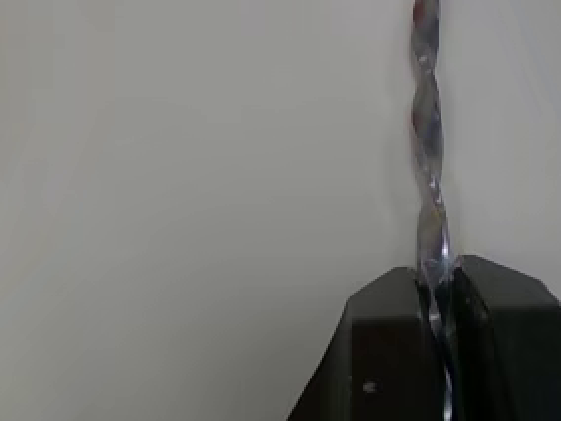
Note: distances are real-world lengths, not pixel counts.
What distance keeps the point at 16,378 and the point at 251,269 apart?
3.4cm

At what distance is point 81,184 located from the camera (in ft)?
0.403

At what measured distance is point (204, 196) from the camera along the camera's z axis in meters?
0.116

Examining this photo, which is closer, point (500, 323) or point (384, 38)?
point (500, 323)

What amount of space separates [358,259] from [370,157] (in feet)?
0.056

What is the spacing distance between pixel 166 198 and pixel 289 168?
0.019 meters

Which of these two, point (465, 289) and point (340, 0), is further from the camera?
point (340, 0)

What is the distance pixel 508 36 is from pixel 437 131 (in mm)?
21

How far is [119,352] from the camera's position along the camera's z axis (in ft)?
0.348

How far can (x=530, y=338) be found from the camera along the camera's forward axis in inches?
2.78

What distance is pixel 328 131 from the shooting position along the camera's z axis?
4.59 inches

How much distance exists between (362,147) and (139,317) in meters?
0.039

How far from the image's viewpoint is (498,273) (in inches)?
3.57

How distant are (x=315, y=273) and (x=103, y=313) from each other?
0.030 m

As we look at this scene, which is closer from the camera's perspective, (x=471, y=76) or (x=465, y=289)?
(x=465, y=289)

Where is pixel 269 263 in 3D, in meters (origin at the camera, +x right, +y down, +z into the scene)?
(-0.001, 0.007, 0.107)

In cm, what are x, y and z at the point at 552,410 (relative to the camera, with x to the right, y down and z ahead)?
(2.3, 1.7, 6.3)

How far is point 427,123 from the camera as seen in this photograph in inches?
4.48

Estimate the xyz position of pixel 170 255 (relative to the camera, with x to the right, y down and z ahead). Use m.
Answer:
(-0.015, 0.006, 0.112)

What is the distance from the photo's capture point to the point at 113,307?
110 mm

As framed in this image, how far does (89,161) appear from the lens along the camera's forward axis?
12.5cm
